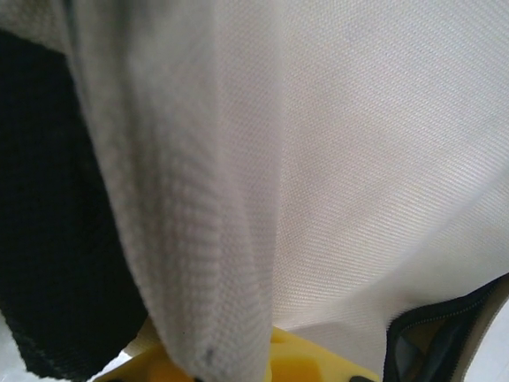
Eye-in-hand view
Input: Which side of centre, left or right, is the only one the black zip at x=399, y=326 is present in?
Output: right
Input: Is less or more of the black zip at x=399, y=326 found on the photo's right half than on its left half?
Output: more
